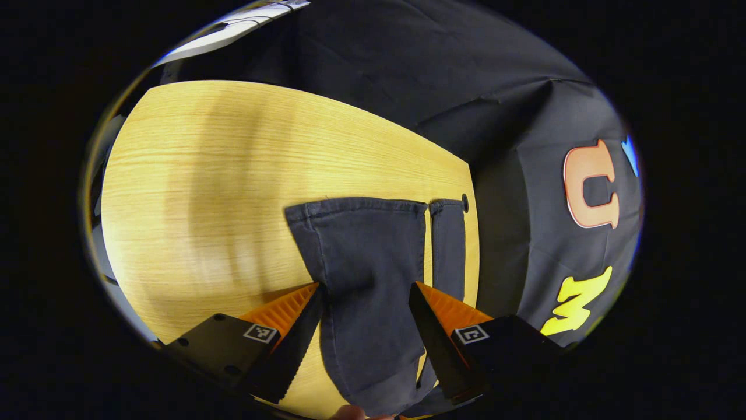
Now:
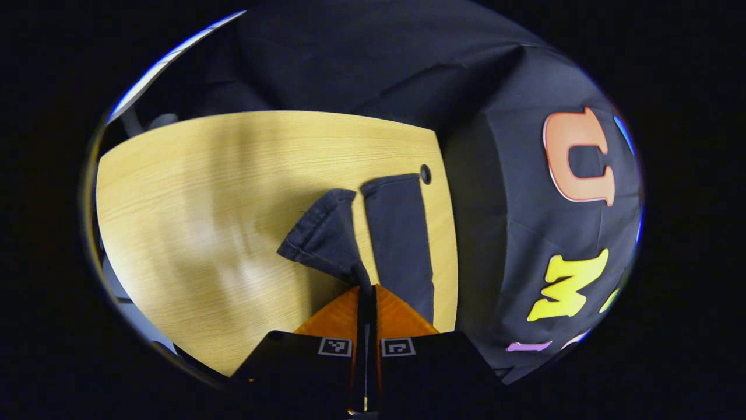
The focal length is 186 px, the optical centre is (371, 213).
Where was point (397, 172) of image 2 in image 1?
[449, 196]
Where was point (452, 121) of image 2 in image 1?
[483, 156]
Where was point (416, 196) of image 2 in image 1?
[461, 221]
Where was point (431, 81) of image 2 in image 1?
[469, 116]
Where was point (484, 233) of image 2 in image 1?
[507, 260]
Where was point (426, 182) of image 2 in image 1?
[466, 210]
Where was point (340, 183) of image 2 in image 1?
[415, 198]
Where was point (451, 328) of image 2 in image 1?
hidden
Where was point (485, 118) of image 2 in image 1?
[516, 154]
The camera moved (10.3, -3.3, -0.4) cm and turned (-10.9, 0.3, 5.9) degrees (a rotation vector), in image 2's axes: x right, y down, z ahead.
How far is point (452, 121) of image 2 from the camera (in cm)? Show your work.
In image 1: (483, 156)
Lens distortion: too large to triangulate
Depth ≈ 45.5 cm
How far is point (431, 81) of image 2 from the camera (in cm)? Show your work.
In image 1: (469, 116)
Lens distortion: too large to triangulate
Depth ≈ 42.4 cm
